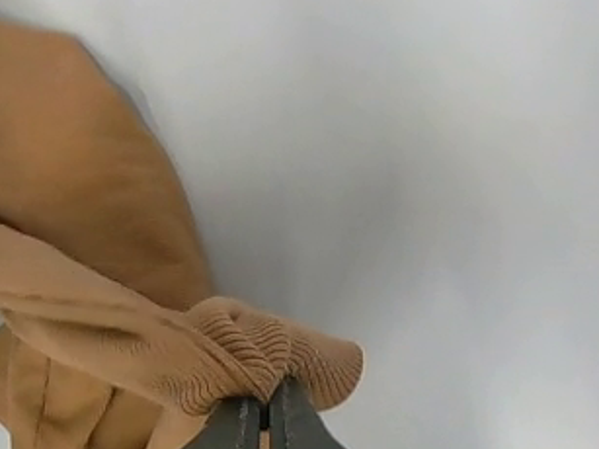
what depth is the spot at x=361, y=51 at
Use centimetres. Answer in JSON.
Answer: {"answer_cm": 28.6}
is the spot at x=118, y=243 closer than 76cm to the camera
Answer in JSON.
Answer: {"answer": true}
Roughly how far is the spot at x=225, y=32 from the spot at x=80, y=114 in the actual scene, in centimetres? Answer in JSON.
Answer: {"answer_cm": 6.8}
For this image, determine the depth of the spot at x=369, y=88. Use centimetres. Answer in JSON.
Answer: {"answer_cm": 28.7}
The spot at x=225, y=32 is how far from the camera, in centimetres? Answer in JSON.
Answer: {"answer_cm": 30.4}
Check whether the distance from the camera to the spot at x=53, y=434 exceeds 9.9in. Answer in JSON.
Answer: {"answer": true}
